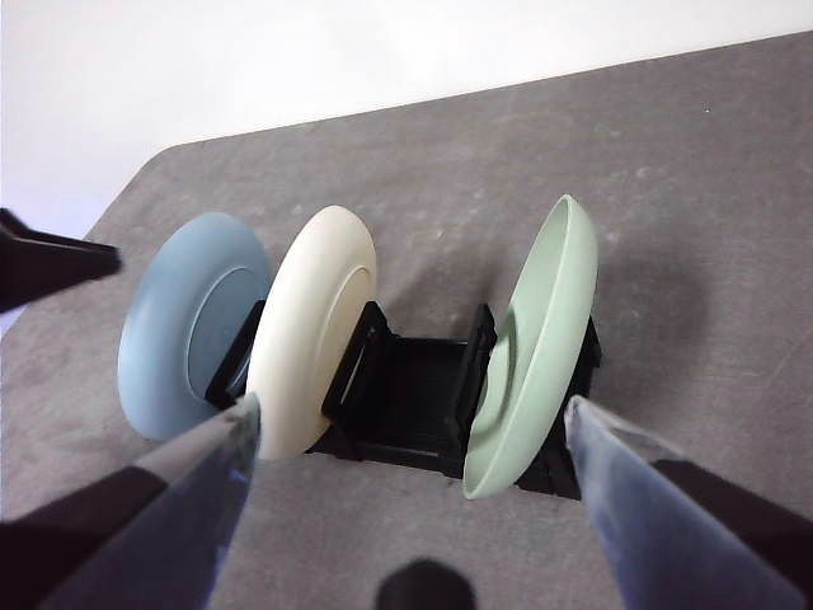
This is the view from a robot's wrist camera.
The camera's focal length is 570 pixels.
In a top-bottom mirrored copy of this photo, which side shows the blue plate at <173, 319>, left or right?
Answer: left
Compared with the spot now at the image centre, does the blue plate at <173, 319> slip out of the picture later or earlier when the camera turns left?
Answer: later
